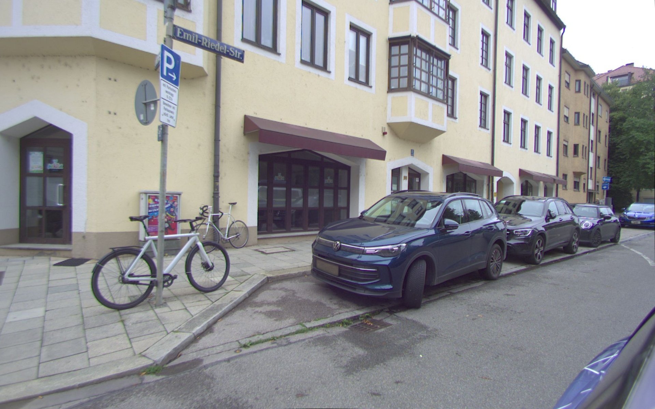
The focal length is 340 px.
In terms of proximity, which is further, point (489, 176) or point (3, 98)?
point (489, 176)

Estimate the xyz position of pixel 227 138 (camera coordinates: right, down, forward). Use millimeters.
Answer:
(-2368, -1485, 8400)

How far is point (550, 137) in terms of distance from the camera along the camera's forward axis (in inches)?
1010

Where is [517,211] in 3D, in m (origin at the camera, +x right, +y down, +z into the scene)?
(5.99, 0.32, 10.44)

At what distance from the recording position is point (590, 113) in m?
31.2

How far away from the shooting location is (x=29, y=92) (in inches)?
261

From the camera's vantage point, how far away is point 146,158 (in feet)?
23.6

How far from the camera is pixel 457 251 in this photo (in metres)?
5.46

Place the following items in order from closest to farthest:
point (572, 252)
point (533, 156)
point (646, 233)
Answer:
1. point (572, 252)
2. point (646, 233)
3. point (533, 156)

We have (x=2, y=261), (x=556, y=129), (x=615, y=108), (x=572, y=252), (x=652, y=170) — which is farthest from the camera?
(x=615, y=108)

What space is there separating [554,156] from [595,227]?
1737cm

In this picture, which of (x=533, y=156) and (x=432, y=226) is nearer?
(x=432, y=226)

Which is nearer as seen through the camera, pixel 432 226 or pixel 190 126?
pixel 432 226

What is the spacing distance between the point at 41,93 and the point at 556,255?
12.7 metres

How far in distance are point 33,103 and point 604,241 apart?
53.8 ft

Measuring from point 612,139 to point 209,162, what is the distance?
5777cm

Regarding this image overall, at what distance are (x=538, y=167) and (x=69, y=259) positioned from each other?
26.6 m

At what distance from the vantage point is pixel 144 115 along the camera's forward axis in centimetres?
477

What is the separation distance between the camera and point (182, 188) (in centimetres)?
768

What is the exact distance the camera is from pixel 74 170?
6612 mm

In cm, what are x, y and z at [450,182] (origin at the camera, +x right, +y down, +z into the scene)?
(644, -89, 1709)

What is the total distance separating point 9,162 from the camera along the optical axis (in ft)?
22.7

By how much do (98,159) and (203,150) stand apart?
2118mm
